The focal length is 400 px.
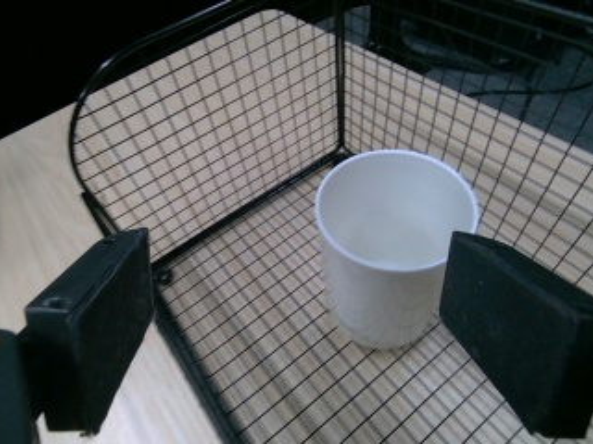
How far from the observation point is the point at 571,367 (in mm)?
67

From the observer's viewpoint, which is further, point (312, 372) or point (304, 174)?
point (304, 174)

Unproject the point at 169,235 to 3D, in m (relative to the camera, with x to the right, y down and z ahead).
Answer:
(-0.106, 0.012, 0.328)

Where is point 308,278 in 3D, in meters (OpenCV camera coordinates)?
(0.008, 0.041, 0.295)

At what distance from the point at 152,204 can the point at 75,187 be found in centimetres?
9.4

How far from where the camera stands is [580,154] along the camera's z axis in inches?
13.72

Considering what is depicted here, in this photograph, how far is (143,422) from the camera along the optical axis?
243 mm

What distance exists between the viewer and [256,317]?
280mm

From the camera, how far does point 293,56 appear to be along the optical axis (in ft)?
1.579

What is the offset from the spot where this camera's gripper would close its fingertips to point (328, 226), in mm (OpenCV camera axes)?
(19, -4, 108)

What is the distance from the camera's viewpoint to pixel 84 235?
341 millimetres

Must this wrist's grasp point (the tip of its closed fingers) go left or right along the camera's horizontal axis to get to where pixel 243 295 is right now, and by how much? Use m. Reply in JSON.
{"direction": "left", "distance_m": 0.036}

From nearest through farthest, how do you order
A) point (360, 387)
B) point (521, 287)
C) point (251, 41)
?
point (521, 287) → point (360, 387) → point (251, 41)

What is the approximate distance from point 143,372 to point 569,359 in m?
0.256

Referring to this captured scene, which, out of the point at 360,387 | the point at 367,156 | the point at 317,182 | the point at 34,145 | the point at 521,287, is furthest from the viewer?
the point at 34,145

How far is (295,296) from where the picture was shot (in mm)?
287

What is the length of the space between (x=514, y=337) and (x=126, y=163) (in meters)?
0.390

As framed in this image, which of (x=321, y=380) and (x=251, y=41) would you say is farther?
(x=251, y=41)

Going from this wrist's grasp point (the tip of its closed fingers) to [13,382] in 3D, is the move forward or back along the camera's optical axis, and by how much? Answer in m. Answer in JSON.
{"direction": "back", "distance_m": 0.065}

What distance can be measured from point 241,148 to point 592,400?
1.158 ft

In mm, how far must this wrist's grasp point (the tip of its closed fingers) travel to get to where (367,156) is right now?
115

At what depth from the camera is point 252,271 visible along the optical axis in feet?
0.994

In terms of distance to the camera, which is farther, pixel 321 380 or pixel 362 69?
pixel 362 69

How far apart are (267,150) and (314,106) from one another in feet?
0.247

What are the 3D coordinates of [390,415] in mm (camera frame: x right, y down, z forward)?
(53, 111, 235)

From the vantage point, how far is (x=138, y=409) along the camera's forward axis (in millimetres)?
247

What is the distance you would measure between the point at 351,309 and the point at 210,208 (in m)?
0.178
